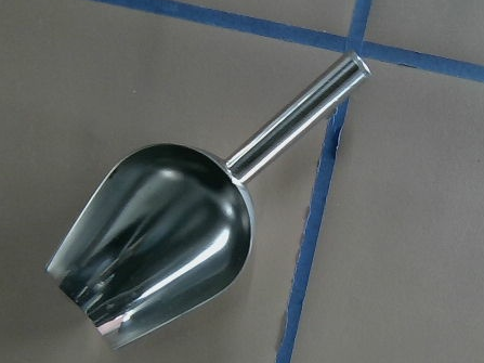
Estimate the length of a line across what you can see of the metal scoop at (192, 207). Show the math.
True size ~ 23.8 cm
Edge pixels: (80, 307), (360, 59)
Apparent size = sqrt((360 - 80)**2 + (307 - 59)**2) = 374 px
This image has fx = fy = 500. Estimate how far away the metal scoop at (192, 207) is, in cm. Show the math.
Depth = focal length * true size / apparent size = 500 * 23.8 / 374 = 31.8 cm
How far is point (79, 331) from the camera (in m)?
0.346
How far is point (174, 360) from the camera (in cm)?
34.5
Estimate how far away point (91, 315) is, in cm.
33.6
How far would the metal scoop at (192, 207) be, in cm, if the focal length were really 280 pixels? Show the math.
Depth = focal length * true size / apparent size = 280 * 23.8 / 374 = 17.8 cm
